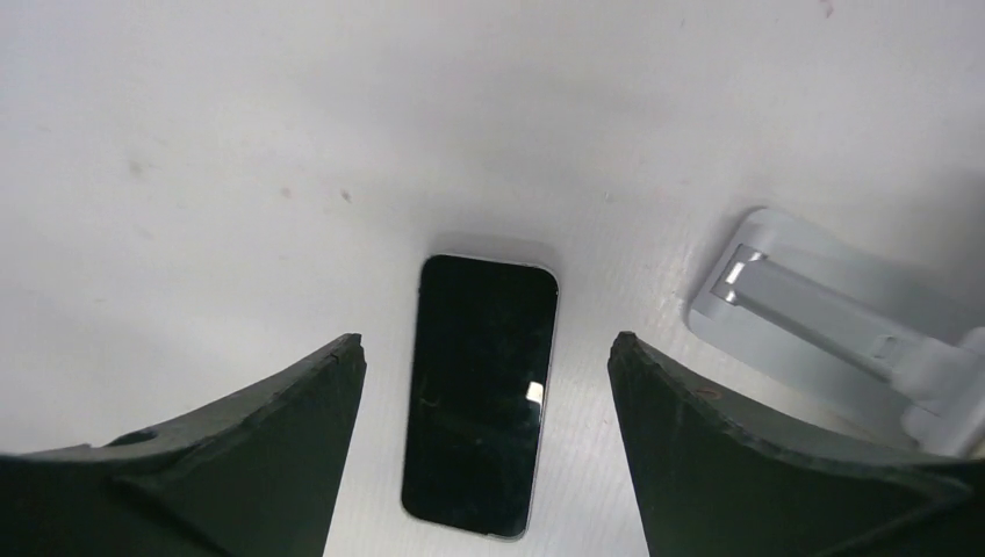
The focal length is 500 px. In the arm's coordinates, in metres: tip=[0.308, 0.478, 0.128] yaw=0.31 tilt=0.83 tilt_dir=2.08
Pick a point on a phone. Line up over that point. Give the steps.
Phone: pixel (482, 395)
Going straight down, the gripper lands at: (533, 305)
Offset right in the picture ≈ -0.026 m
Offset up in the picture ≈ -0.046 m
Picture right, in the arm's axes = (cos(yaw), sin(yaw)) = (cos(0.31), sin(0.31)) = (0.952, 0.305)
Picture up, in the arm's axes = (-sin(yaw), cos(yaw)) = (-0.305, 0.952)
Move = offset right × picture right + offset up × picture up = -0.026 × (0.952, 0.305) + (-0.046) × (-0.305, 0.952) = (-0.011, -0.052) m
Target = tip + move = (0.308, 0.478) + (-0.011, -0.052) = (0.297, 0.426) m
Length of the move = √((-0.011)² + (-0.052)²) = 0.053 m
Already lined up (within 0.02 m)? 0.053 ≥ 0.02, so no
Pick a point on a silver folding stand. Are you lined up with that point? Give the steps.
Silver folding stand: pixel (836, 313)
Going straight down, the gripper lands at: (533, 305)
Offset right in the picture ≈ 0.119 m
Offset up in the picture ≈ 0.002 m
Picture right, in the arm's axes = (cos(yaw), sin(yaw)) = (cos(0.31), sin(0.31)) = (0.952, 0.305)
Picture up, in the arm's axes = (-sin(yaw), cos(yaw)) = (-0.305, 0.952)
Move = offset right × picture right + offset up × picture up = 0.119 × (0.952, 0.305) + 0.002 × (-0.305, 0.952) = (0.113, 0.038) m
Target = tip + move = (0.308, 0.478) + (0.113, 0.038) = (0.421, 0.516) m
Length of the move = √(0.113² + 0.038²) = 0.119 m
Lined up (within 0.02 m)? 0.119 ≥ 0.02, so no
